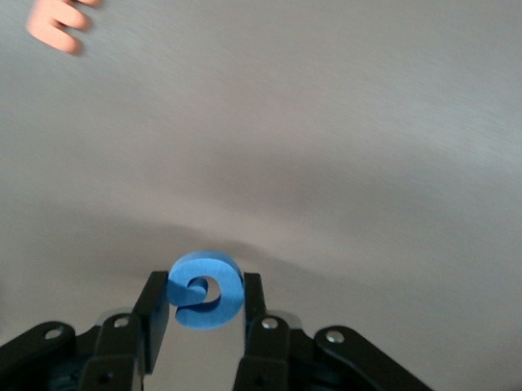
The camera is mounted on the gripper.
the round blue letter breadth - 3 centimeters.
camera depth of the round blue letter - 15 centimeters.
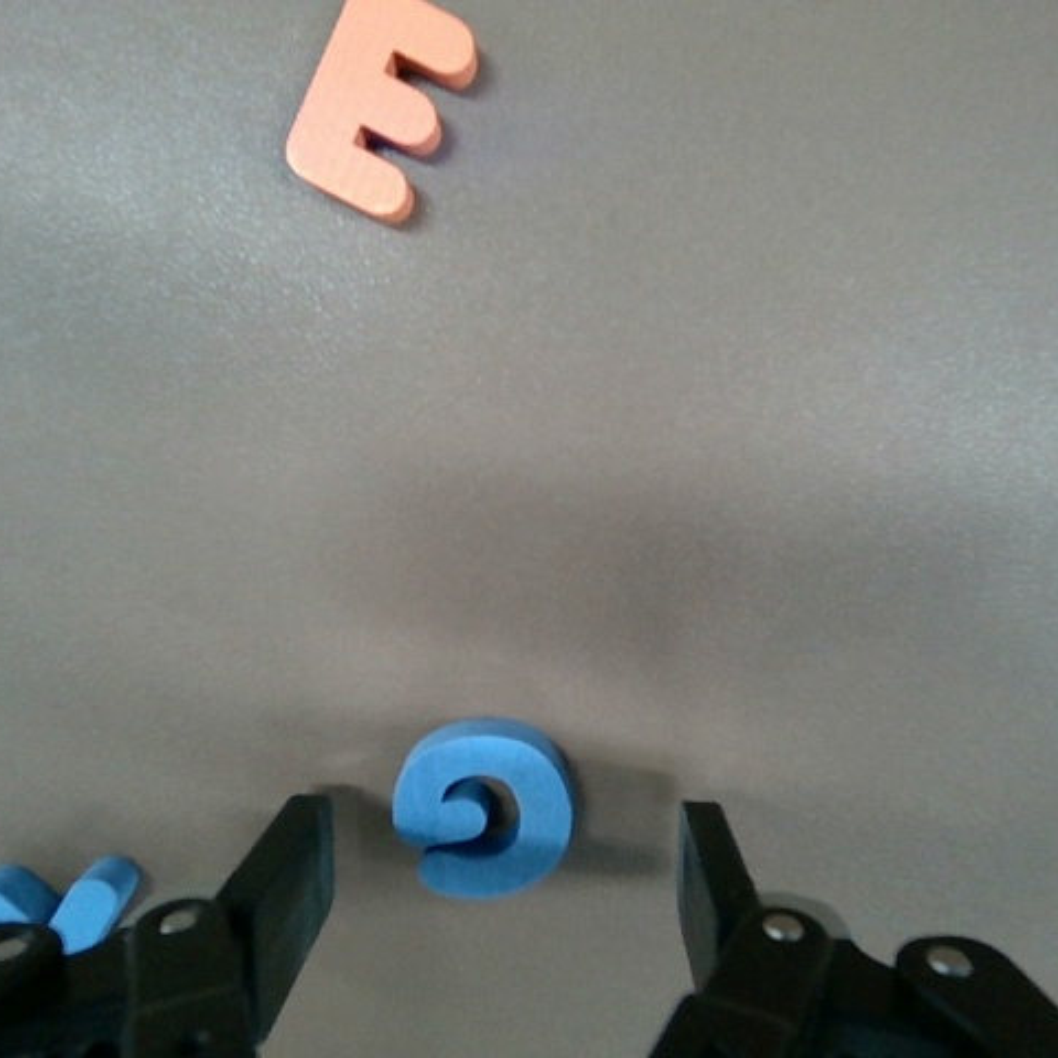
the blue rounded letter breadth - 3 centimeters.
camera depth of the blue rounded letter - 15 centimeters.
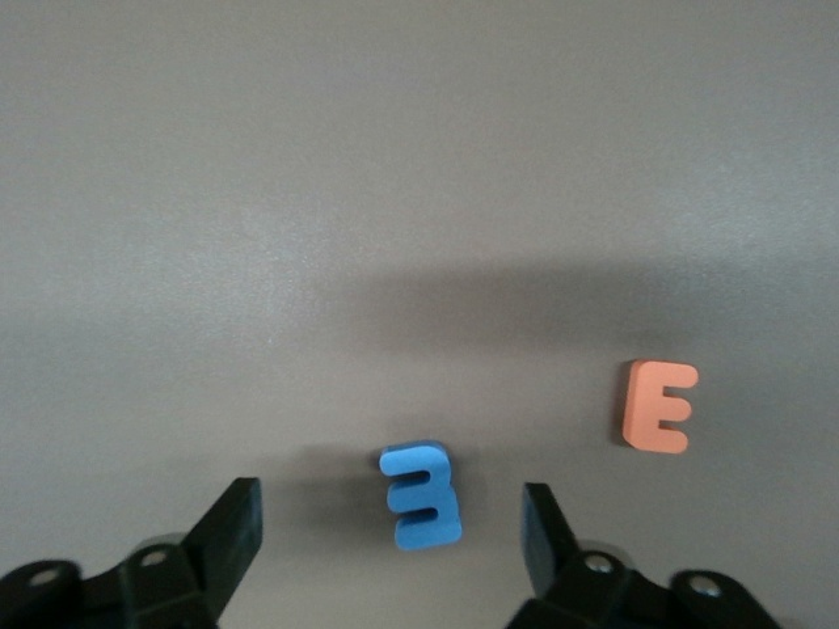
camera depth of the blue letter - 18 centimeters.
